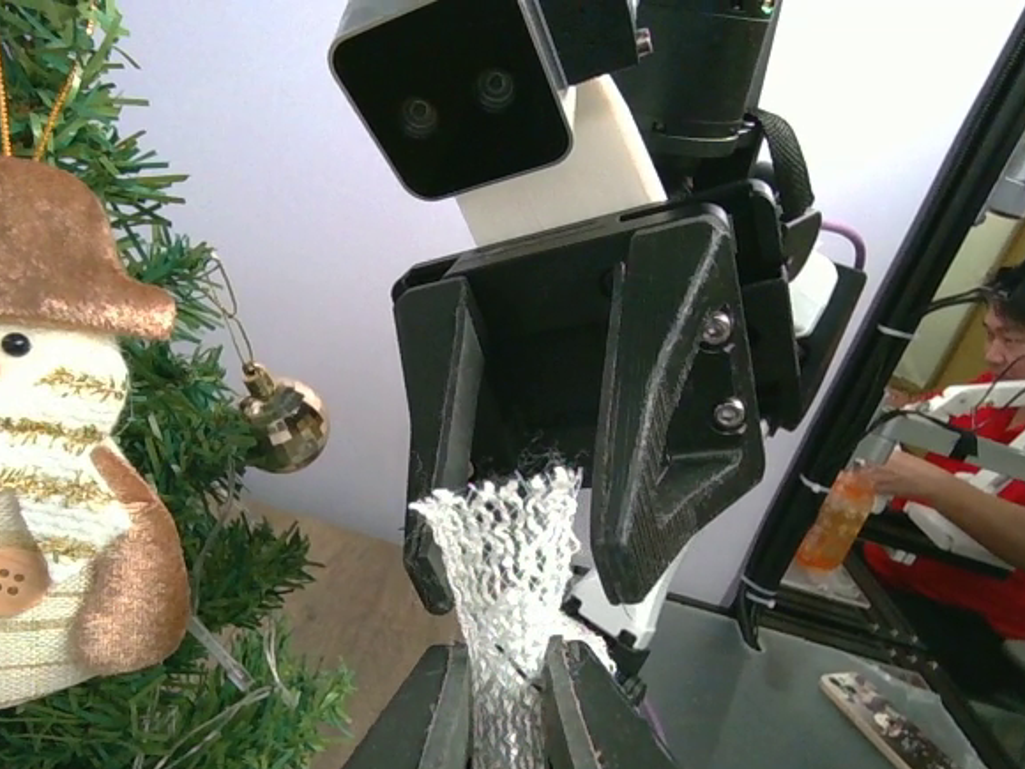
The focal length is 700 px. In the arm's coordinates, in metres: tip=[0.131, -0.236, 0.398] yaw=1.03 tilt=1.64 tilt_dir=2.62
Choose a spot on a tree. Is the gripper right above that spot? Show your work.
Tree: pixel (200, 441)
Going straight down, the gripper lands at: (508, 682)
Error right in the image ≈ -0.089 m
Error up in the image ≈ 0.127 m
Image right, in the arm's axes = (cos(yaw), sin(yaw)) = (cos(1.03), sin(1.03)) = (0.515, 0.857)
Image up, in the arm's axes = (-sin(yaw), cos(yaw)) = (-0.857, 0.515)
Move = error right × image right + error up × image up = -0.089 × (0.515, 0.857) + 0.127 × (-0.857, 0.515) = (-0.155, -0.011) m
New position = tip + move = (0.131, -0.236) + (-0.155, -0.011) = (-0.024, -0.247) m
Length of the move = √((-0.155)² + (-0.011)²) = 0.155 m
Lined up (within 0.02 m)? 0.155 ≥ 0.02, so no
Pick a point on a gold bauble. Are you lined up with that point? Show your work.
Gold bauble: pixel (287, 414)
Going straight down, the gripper lands at: (508, 682)
Error right in the image ≈ -0.075 m
Error up in the image ≈ 0.175 m
Image right, in the arm's axes = (cos(yaw), sin(yaw)) = (cos(1.03), sin(1.03)) = (0.515, 0.857)
Image up, in the arm's axes = (-sin(yaw), cos(yaw)) = (-0.857, 0.515)
Move = error right × image right + error up × image up = -0.075 × (0.515, 0.857) + 0.175 × (-0.857, 0.515) = (-0.189, 0.026) m
New position = tip + move = (0.131, -0.236) + (-0.189, 0.026) = (-0.058, -0.210) m
Length of the move = √((-0.189)² + 0.026²) = 0.191 m
Lined up (within 0.02 m)? 0.191 ≥ 0.02, so no
